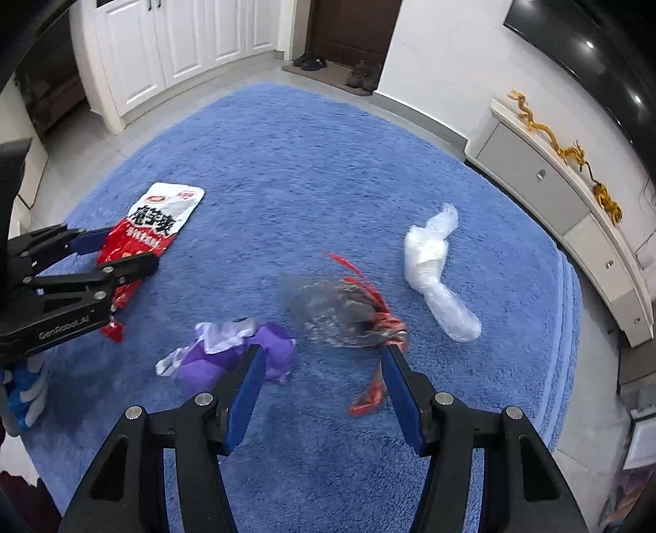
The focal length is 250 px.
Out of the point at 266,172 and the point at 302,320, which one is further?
the point at 266,172

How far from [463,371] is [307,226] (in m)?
0.16

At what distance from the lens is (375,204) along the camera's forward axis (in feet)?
0.69

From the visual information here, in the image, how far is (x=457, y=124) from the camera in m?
1.00

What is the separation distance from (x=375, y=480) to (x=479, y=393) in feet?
0.32

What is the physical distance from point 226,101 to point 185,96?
1535mm

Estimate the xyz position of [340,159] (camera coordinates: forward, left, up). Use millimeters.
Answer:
(231, -16, 126)

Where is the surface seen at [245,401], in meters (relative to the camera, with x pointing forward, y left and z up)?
(0.081, 0.028, -0.042)

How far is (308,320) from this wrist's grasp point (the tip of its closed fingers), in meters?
0.03

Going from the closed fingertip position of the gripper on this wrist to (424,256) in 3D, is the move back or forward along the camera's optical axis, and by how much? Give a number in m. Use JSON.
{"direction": "forward", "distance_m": 0.032}

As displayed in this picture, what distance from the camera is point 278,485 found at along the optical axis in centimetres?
11.6

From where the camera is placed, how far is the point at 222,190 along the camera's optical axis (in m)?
0.20

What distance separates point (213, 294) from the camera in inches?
6.42

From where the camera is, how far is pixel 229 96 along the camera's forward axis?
0.920ft

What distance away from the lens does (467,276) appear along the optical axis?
19.1 cm

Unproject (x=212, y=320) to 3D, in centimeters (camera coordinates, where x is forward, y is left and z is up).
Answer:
(15.6, 7.4, -2.3)

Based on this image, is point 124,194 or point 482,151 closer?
point 124,194

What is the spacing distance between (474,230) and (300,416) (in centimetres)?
22.4

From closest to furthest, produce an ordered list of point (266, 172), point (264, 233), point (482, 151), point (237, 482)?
point (237, 482)
point (264, 233)
point (266, 172)
point (482, 151)

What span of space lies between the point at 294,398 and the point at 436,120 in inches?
58.11

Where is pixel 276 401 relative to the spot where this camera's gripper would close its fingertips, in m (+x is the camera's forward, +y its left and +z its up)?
(0.009, 0.030, -0.033)

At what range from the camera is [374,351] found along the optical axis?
0.16 m

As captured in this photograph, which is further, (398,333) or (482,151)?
(482,151)

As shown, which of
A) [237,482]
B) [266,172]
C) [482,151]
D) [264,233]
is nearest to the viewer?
[237,482]

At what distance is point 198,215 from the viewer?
0.19 metres

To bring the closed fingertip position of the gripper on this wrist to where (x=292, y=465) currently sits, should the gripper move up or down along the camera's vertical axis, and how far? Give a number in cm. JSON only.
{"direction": "down", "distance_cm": 7.2}

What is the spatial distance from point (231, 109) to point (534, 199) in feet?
3.92
